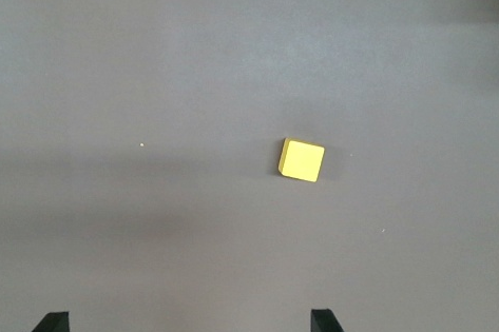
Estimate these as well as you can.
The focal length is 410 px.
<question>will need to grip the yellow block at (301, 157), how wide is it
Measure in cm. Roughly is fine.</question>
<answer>5 centimetres.</answer>
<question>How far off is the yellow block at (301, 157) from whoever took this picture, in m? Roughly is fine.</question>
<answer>0.56 metres.</answer>
